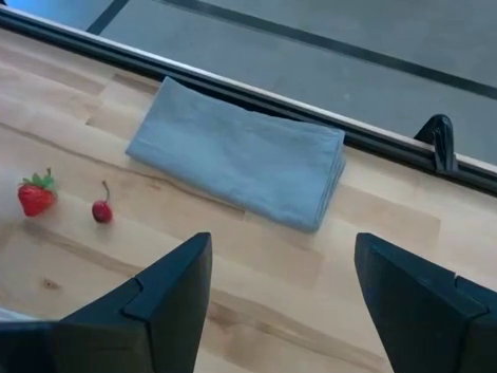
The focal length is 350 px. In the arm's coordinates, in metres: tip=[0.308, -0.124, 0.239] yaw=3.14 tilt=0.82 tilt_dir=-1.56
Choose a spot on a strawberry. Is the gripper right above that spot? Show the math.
Strawberry: pixel (36, 194)
Spot straight below the gripper: (273, 321)
Gap right in the image ~ -0.248 m
Gap up in the image ~ 0.121 m
Image right, in the arm's axes = (cos(yaw), sin(yaw)) = (cos(3.14), sin(3.14)) = (-1.000, 0.002)
Image up, in the arm's axes = (-sin(yaw), cos(yaw)) = (-0.002, -1.000)
Move = gap right * image right + gap up * image up = -0.248 * (-1.000, 0.002) + 0.121 * (-0.002, -1.000) = (0.248, -0.121) m
New position = tip + move = (0.308, -0.124) + (0.248, -0.121) = (0.556, -0.245) m
Length of the move = sqrt(0.248**2 + (-0.121)**2) = 0.276 m
Lined up (within 0.02 m)? 0.276 >= 0.02, so no
